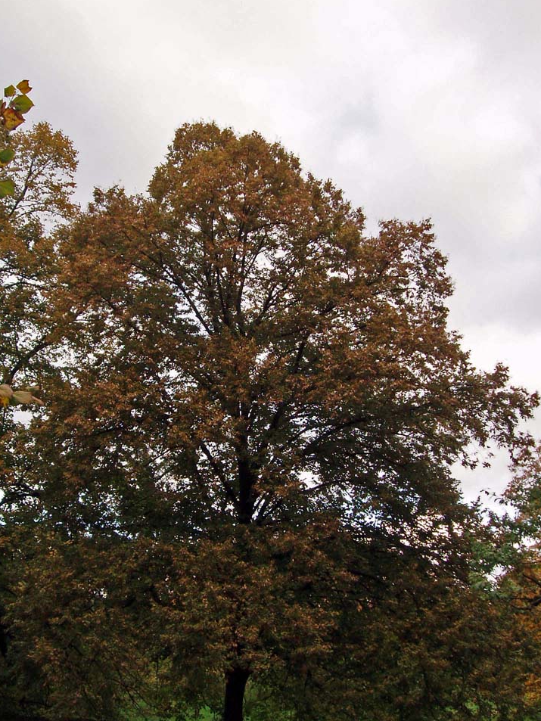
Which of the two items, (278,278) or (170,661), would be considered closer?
(170,661)

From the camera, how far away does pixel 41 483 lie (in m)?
20.2

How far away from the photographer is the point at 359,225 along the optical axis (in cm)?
2179

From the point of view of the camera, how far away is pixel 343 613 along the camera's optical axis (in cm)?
1847

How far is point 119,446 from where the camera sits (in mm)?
18884

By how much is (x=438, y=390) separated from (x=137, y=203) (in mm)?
9961

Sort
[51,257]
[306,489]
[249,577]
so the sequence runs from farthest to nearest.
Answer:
[51,257] > [306,489] > [249,577]

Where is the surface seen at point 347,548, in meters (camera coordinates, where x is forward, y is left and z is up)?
(18.68, -1.95, -4.76)

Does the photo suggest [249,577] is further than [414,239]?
No

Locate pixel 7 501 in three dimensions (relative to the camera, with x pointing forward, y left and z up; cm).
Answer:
(2180, 774, -413)

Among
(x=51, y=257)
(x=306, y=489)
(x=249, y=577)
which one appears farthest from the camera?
(x=51, y=257)

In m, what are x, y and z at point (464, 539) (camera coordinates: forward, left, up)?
(19.22, -5.05, -4.66)

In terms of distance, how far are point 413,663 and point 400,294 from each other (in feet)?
32.6

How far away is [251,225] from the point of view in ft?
67.0

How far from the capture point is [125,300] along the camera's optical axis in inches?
809

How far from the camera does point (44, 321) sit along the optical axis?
845 inches

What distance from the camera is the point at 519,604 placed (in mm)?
11985

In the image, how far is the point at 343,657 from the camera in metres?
17.9

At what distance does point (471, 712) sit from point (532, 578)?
10062 millimetres

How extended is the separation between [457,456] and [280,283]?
22.2ft

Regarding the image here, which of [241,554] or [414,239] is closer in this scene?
[241,554]

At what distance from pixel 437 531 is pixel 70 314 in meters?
11.4

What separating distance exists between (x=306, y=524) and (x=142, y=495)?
433 centimetres
